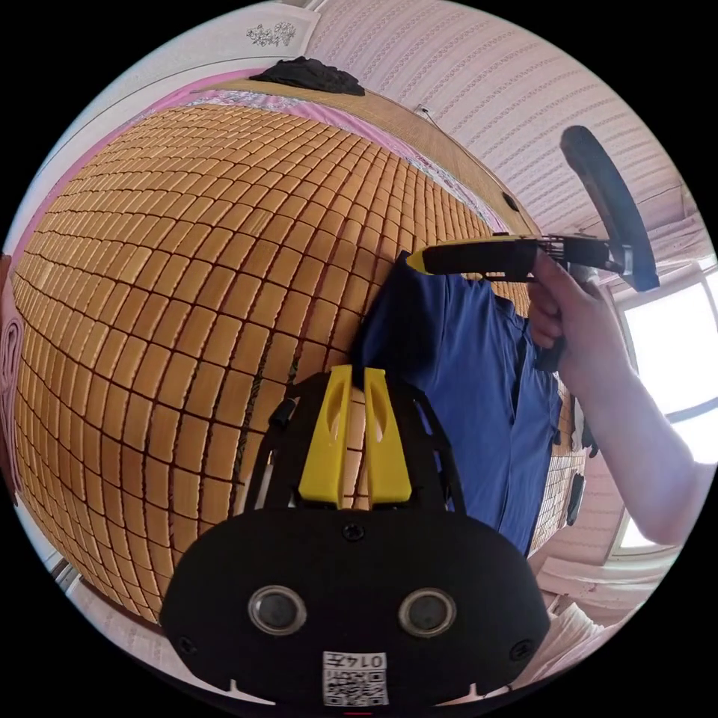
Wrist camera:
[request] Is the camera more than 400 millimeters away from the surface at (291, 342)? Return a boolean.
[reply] false
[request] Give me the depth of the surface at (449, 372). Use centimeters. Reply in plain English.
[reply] In camera coordinates, the surface at (449, 372) has a depth of 27.1 centimeters.
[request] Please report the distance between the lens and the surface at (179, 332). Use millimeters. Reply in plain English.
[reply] From where the picture was taken, the surface at (179, 332) is about 146 millimeters away.
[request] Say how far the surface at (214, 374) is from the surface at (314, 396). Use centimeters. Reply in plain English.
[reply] The vector from the surface at (214, 374) to the surface at (314, 396) has a length of 12.5 centimeters.
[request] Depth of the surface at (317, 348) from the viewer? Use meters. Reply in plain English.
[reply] From the lens, the surface at (317, 348) is about 0.206 meters away.
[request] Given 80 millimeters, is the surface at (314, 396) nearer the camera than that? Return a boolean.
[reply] false
